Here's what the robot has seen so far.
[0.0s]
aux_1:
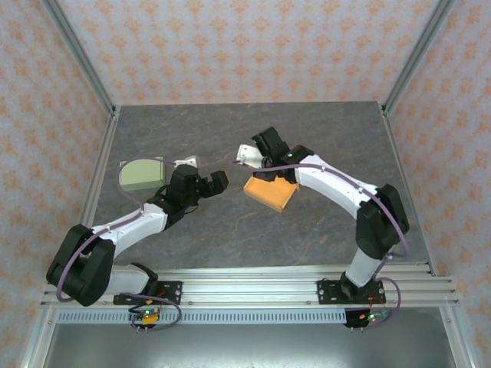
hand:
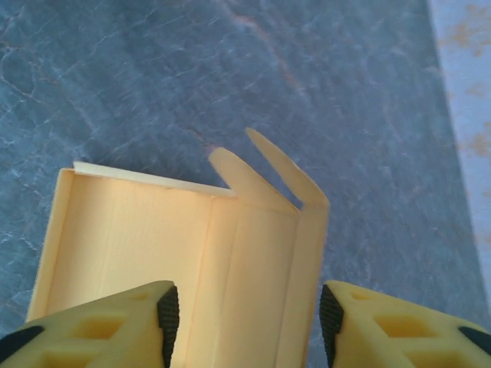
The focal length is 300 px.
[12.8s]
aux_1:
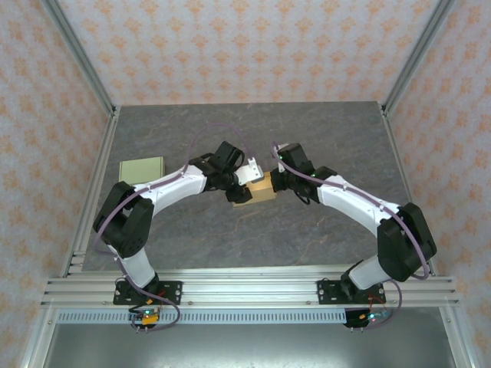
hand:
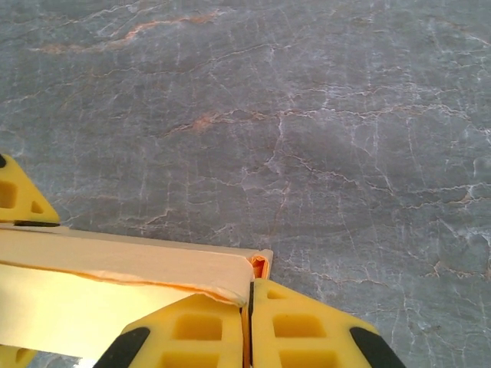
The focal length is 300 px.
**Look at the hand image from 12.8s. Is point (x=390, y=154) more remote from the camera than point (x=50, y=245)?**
yes

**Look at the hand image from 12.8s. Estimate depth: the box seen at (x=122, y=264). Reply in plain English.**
The box seen at (x=122, y=264) sits about 9.7 centimetres away.

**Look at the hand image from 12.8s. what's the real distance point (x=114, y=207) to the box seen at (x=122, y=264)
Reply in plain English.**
I'd say 14.4 centimetres.

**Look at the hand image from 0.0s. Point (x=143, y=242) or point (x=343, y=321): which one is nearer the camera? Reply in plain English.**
Point (x=343, y=321) sits closer.

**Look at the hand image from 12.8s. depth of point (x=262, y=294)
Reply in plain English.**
About 8.0 centimetres from the camera.

